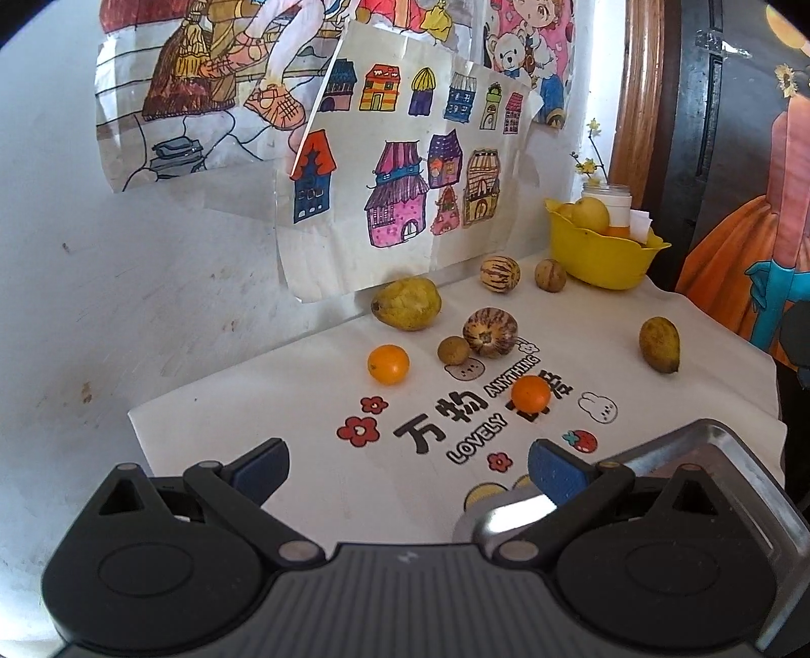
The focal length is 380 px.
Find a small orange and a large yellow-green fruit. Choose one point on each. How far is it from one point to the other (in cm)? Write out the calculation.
Small orange: pixel (389, 362), depth ≈ 31.0 cm
Large yellow-green fruit: pixel (406, 304), depth ≈ 36.5 cm
Offset in the image plane ≈ 5.6 cm
Depth offset = 36.5 - 31.0 = 5.5 cm
Total distance = √(offset in the image plane² + depth offset²) = √(5.6² + 5.5²) = 7.8 cm
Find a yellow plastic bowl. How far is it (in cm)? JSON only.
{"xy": [614, 263], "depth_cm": 48.0}
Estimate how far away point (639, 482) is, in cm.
8.2
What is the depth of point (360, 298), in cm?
39.5
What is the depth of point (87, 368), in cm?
22.0
